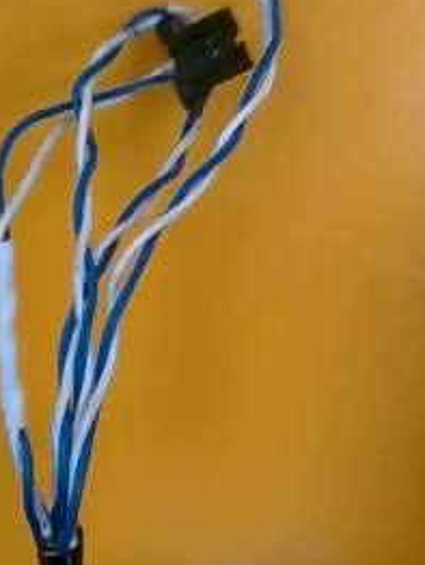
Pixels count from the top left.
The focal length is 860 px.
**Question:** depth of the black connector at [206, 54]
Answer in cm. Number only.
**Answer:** 11.5

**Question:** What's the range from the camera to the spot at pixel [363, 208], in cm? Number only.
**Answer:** 12.9

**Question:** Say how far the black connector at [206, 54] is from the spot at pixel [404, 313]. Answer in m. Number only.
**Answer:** 0.050

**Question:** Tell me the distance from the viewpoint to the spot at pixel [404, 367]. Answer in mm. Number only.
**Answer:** 137

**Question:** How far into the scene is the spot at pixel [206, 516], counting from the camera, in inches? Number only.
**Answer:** 5.5

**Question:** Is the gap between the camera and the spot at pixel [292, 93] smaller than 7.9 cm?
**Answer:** no

